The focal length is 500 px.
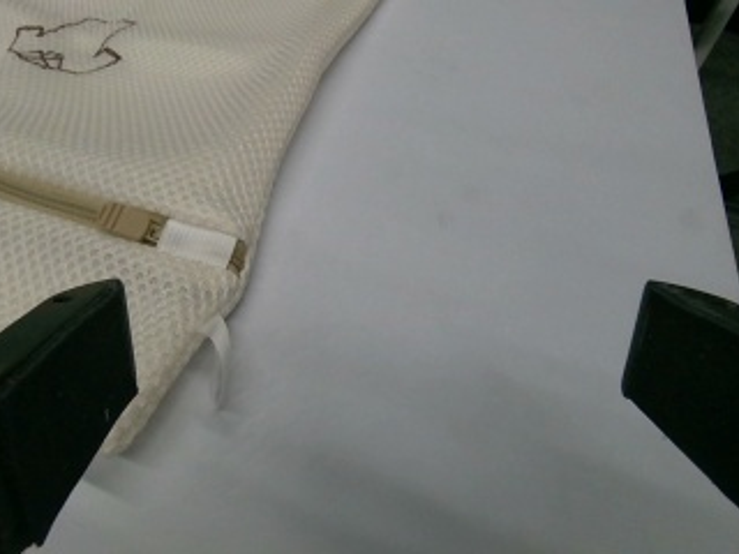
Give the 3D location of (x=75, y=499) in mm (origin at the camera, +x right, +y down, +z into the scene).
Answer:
(-77, 58, 124)

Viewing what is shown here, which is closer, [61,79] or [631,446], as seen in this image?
[631,446]

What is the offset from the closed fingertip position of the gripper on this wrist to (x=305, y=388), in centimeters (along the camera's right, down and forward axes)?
(-1.9, 2.5, 3.5)

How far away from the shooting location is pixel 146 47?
0.841 ft

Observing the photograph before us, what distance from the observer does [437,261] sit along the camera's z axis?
0.182 metres

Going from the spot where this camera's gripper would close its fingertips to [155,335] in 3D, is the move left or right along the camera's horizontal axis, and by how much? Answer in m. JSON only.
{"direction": "left", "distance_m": 0.067}

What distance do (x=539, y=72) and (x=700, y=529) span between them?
215 mm

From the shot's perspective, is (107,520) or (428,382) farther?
(428,382)

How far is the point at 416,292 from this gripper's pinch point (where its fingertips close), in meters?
0.062

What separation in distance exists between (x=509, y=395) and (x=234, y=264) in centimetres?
9.9

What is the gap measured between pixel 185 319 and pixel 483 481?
0.101 metres

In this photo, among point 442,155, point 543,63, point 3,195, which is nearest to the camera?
point 3,195

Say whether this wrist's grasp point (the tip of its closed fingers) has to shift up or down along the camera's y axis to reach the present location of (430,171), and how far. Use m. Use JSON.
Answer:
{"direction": "up", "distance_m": 0.052}

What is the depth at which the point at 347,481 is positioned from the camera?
13.3 cm

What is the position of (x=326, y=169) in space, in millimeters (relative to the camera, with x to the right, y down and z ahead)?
(-18, -45, 208)

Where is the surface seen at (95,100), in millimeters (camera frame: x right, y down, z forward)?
(-127, -82, 222)

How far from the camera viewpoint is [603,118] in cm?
24.3

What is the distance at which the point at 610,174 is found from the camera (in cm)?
21.8

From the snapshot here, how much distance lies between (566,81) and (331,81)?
0.391 feet

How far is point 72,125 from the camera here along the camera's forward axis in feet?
0.676

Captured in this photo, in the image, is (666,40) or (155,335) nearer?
(155,335)

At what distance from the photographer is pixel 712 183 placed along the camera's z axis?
218 mm

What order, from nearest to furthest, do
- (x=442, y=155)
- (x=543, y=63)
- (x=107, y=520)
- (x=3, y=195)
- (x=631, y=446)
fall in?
(x=107, y=520) → (x=631, y=446) → (x=3, y=195) → (x=442, y=155) → (x=543, y=63)

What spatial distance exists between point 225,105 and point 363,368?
141mm

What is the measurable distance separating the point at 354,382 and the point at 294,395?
0.018m

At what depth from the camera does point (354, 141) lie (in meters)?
0.221

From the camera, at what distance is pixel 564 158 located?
0.730 feet
